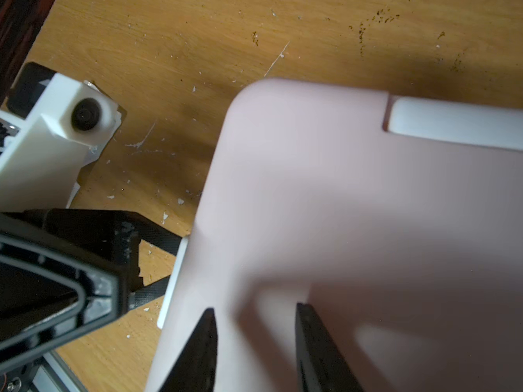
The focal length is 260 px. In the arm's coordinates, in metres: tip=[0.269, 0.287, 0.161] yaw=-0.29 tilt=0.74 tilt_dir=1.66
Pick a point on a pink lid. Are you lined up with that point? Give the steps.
Pink lid: pixel (399, 244)
Going straight down, the gripper lands at: (255, 319)
Gap right in the image ≈ 0.051 m
Gap up in the image ≈ 0.026 m
Image right, in the arm's axes = (cos(yaw), sin(yaw)) = (cos(-0.29), sin(-0.29)) = (0.958, -0.286)
Image up, in the arm's axes = (-sin(yaw), cos(yaw)) = (0.286, 0.958)
Move = gap right × image right + gap up × image up = 0.051 × (0.958, -0.286) + 0.026 × (0.286, 0.958) = (0.056, 0.010) m
Target = tip + move = (0.269, 0.287) + (0.056, 0.010) = (0.325, 0.297) m
Distance to move = √(0.056² + 0.010²) = 0.057 m
Lined up (within 0.02 m)? 0.057 ≥ 0.02, so no
